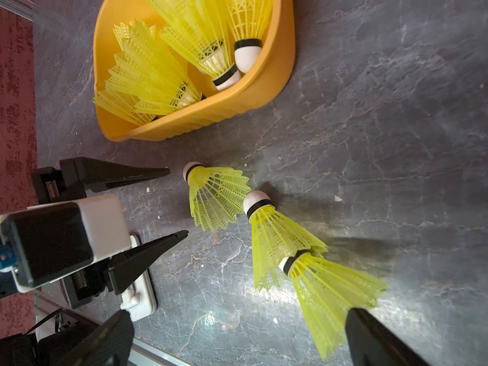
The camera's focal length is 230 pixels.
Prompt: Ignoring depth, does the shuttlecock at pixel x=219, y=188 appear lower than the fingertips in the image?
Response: No

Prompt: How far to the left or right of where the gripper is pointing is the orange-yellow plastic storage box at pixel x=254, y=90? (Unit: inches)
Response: Right 0.4 in

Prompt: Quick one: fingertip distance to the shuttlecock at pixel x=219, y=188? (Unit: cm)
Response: 15.8 cm

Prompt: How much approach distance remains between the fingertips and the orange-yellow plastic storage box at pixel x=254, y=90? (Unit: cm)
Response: 13.3 cm

